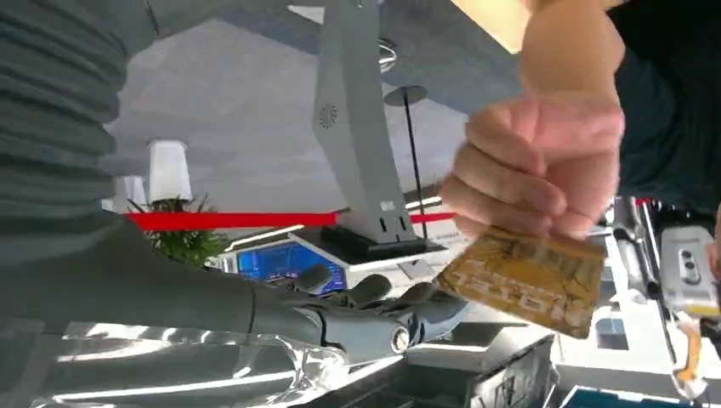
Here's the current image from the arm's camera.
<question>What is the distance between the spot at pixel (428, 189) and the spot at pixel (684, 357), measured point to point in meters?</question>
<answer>roughly 4.52 m</answer>
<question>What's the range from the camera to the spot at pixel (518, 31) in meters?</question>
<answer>roughly 0.49 m</answer>
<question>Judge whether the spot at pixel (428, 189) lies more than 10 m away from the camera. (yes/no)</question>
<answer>no</answer>
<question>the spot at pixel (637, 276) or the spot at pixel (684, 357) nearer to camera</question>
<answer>the spot at pixel (684, 357)</answer>
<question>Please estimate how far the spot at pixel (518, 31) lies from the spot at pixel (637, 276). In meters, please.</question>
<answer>roughly 1.67 m</answer>
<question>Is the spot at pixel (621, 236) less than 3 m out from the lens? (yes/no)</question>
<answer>yes</answer>
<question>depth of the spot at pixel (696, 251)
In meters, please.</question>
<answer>roughly 1.38 m</answer>
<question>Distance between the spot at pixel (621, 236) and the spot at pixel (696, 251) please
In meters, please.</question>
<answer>roughly 0.34 m</answer>
